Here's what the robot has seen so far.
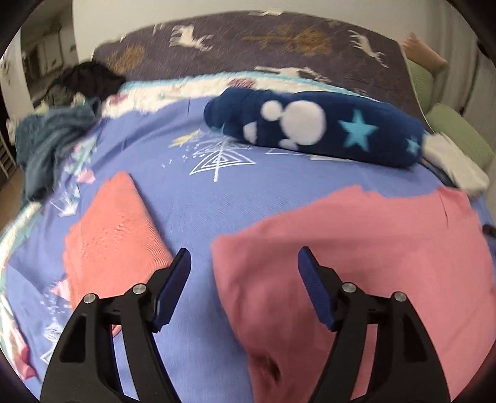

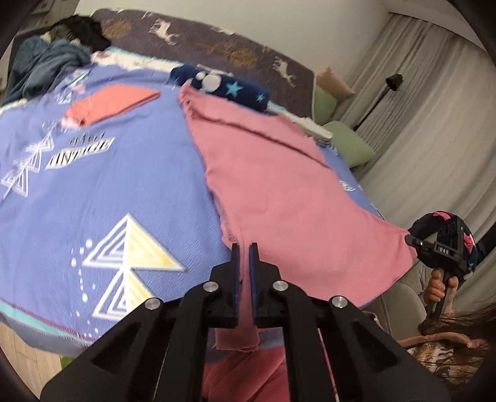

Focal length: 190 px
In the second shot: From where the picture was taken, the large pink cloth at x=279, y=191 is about 276 millimetres away.
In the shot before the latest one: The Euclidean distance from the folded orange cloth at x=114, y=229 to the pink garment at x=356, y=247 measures 267 millimetres.
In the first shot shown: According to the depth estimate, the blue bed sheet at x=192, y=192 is 215 millimetres from the camera.
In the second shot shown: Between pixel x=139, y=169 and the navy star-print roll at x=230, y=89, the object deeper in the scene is the navy star-print roll at x=230, y=89.
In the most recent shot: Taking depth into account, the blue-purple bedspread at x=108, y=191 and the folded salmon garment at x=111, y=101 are 344 millimetres apart.
